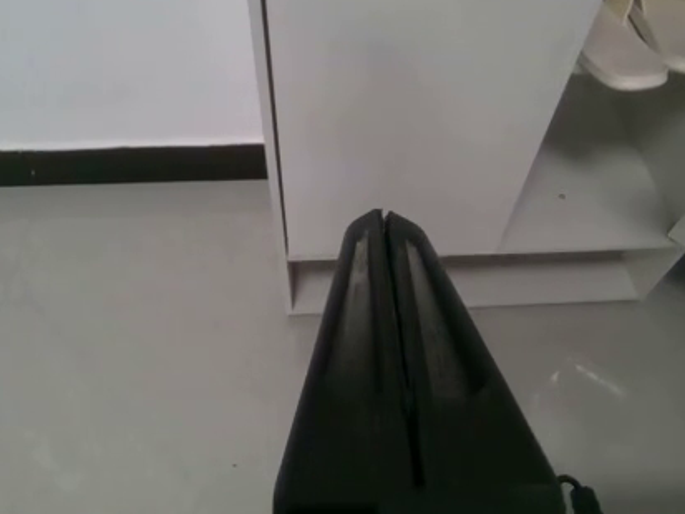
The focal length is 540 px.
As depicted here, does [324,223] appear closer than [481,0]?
No

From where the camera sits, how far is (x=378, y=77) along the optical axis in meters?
0.471

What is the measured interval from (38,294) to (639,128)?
944 millimetres

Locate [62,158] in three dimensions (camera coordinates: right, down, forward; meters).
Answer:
(-0.460, -0.162, 0.872)

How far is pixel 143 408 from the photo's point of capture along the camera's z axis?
728 millimetres

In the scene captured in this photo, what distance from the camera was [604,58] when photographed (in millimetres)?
549

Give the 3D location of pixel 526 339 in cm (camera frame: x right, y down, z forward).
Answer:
(27.9, 12.5, 81.8)

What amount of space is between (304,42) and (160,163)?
536mm

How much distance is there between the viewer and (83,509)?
2.154 feet

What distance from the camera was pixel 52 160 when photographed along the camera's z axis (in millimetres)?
873

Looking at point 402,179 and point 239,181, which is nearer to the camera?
point 402,179

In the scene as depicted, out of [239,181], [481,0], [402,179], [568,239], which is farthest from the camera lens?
[239,181]

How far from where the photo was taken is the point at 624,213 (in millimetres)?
748

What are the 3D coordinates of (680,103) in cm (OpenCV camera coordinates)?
(44.8, -20.3, 70.6)

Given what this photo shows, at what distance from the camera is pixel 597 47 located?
559 millimetres

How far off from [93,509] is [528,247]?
0.644 metres

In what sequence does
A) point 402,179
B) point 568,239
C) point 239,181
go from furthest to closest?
point 239,181, point 568,239, point 402,179

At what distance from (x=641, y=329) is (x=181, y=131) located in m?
0.789

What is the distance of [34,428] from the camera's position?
2.321 ft

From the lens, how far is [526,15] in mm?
433

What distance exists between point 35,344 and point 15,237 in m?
0.203

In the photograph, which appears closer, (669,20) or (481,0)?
(481,0)

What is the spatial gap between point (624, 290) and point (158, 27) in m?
0.803
